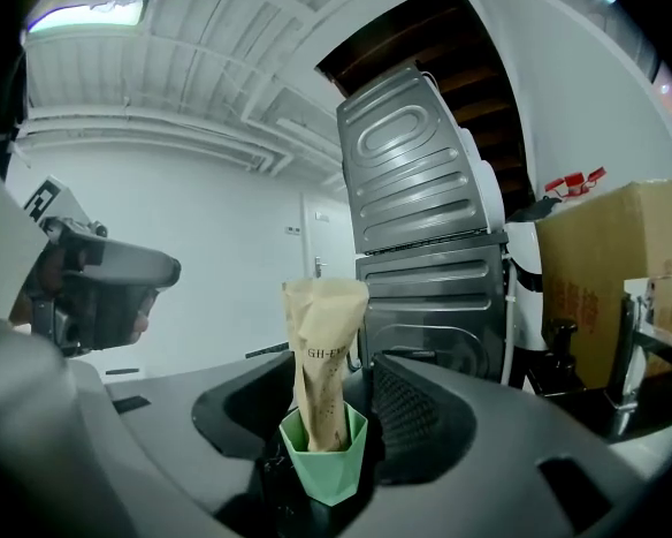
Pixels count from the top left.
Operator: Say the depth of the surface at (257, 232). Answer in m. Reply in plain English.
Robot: Looks like 1.84 m.
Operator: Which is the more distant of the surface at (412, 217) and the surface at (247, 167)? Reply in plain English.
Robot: That's the surface at (247, 167).
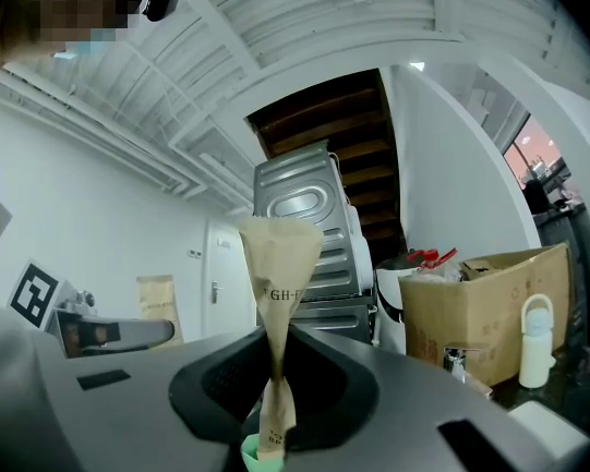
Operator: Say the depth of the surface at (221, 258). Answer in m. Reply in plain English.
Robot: Looks like 2.38 m.
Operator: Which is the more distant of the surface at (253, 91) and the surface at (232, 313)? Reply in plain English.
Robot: That's the surface at (232, 313).
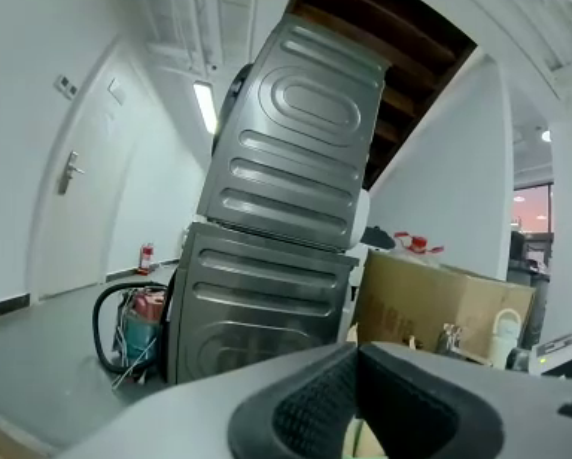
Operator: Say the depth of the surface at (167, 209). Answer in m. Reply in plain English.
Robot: Looks like 3.57 m.
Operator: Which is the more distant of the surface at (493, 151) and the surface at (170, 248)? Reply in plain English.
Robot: That's the surface at (170, 248).
